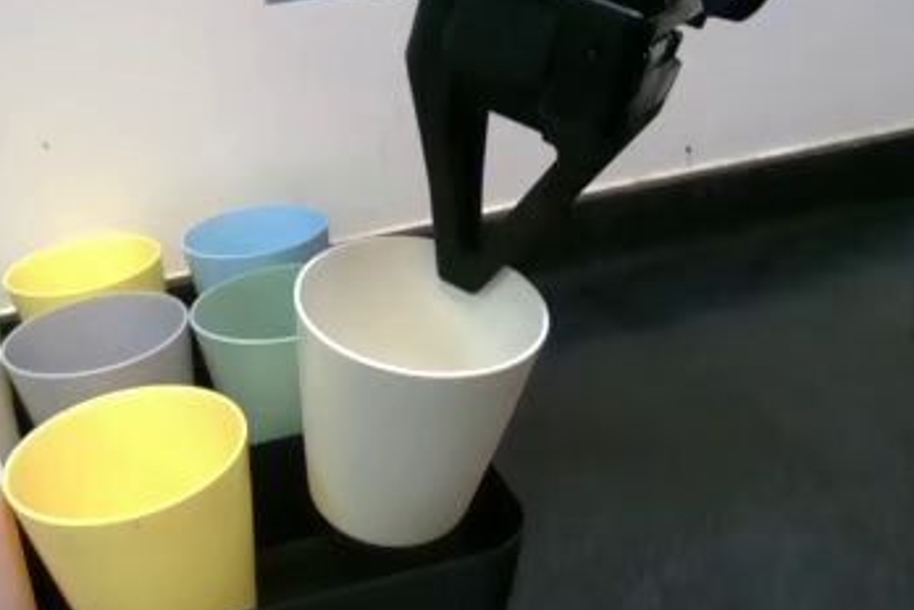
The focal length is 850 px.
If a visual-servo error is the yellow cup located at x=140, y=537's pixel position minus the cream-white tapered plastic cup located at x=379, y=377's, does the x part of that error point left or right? left
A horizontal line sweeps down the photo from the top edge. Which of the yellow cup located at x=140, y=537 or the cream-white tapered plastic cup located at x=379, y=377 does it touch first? the cream-white tapered plastic cup
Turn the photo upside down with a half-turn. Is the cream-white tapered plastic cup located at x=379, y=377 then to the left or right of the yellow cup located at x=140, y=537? left
